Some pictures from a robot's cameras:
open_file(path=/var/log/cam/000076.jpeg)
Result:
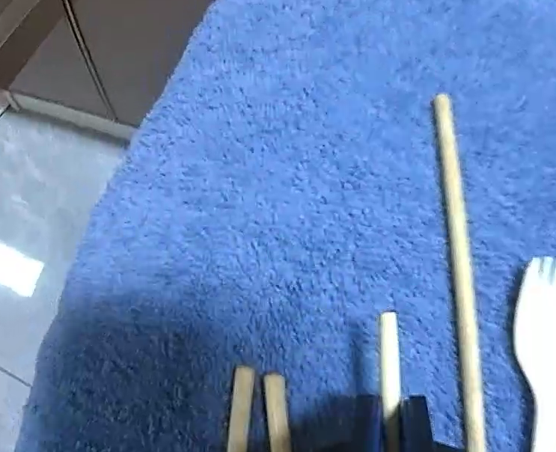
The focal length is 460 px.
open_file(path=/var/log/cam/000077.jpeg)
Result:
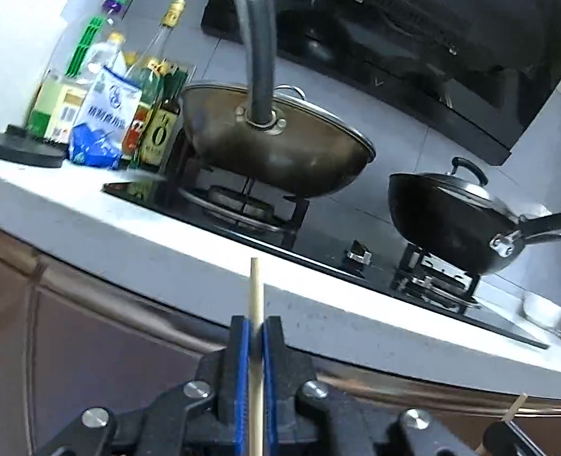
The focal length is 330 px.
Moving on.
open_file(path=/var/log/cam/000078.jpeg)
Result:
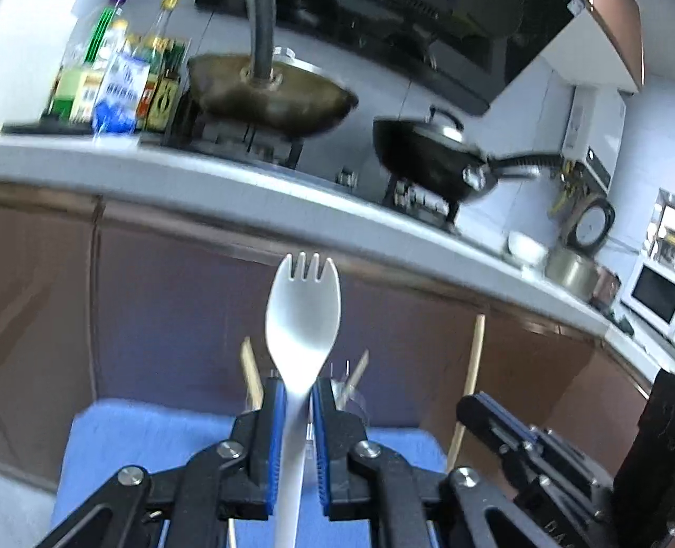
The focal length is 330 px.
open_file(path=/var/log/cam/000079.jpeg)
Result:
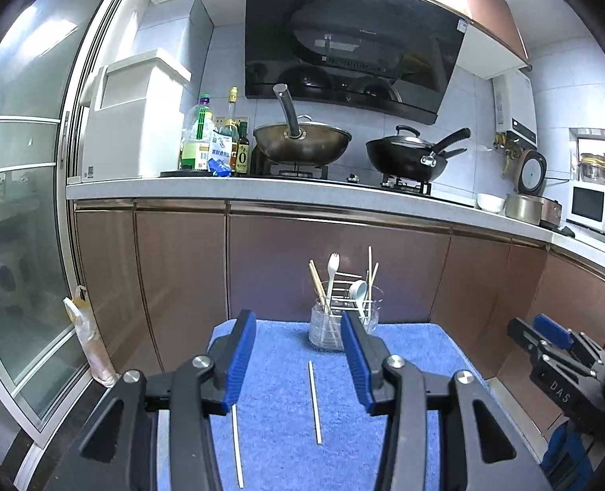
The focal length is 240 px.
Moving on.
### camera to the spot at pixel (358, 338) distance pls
I'd say 9.2 cm.

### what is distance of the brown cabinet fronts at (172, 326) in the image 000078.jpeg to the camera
The depth is 34.2 cm.

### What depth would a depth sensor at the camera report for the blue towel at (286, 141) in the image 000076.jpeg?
I'd estimate 16.0 cm.

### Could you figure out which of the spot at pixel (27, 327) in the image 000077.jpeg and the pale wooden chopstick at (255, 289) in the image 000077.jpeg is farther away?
The spot at pixel (27, 327) in the image 000077.jpeg is the farther one.

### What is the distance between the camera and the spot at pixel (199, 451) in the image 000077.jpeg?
It's 6.2 cm away.

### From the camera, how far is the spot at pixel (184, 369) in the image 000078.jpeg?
Depth: 37.2 cm.

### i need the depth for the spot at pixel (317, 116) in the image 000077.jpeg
Somewhere near 37.1 cm.

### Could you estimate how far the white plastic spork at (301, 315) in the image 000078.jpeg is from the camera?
Roughly 11.9 cm from the viewpoint.

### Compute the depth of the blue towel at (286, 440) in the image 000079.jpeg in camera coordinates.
Somewhere near 27.0 cm.

